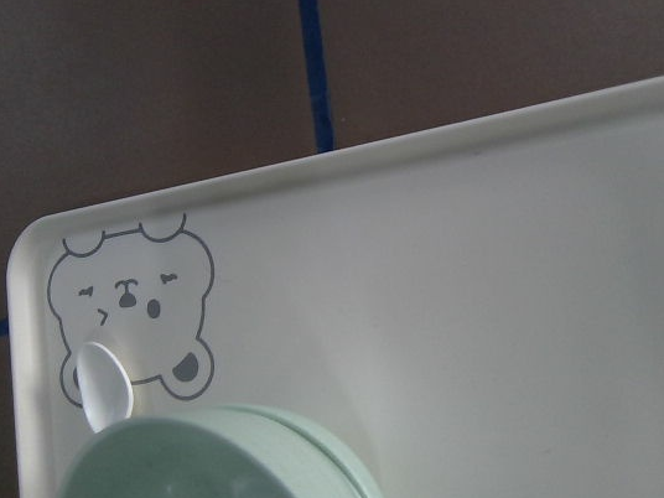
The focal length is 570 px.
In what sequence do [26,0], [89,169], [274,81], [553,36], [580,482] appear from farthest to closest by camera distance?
[26,0] → [89,169] → [274,81] → [553,36] → [580,482]

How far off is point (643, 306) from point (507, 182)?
0.08 meters

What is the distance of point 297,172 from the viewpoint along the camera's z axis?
28.8 cm

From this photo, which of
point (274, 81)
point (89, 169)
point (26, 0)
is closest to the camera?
point (274, 81)

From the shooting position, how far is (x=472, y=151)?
262 millimetres

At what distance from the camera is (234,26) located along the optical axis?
0.31 m

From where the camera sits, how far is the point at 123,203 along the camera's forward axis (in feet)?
1.05

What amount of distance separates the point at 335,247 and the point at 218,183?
7.2cm

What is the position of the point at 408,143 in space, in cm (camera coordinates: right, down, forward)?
(3.6, -4.9, 26.8)

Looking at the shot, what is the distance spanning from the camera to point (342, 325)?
0.905 ft

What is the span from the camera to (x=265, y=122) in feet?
0.99

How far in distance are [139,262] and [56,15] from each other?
168mm

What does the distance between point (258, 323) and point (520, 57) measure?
177 millimetres

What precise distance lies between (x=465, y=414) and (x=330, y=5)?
210 millimetres

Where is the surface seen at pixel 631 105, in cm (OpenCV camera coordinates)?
(12.5, -6.0, 24.1)

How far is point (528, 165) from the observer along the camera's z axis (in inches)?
10.00

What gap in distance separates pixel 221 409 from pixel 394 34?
0.674 ft

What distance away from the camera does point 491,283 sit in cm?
25.5

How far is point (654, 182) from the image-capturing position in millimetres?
237

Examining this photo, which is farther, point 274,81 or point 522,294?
point 274,81

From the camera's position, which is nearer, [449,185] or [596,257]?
[596,257]

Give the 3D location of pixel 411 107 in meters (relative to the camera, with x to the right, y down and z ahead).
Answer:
(0.038, -0.068, 0.276)

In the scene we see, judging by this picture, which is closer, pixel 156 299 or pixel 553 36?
pixel 553 36
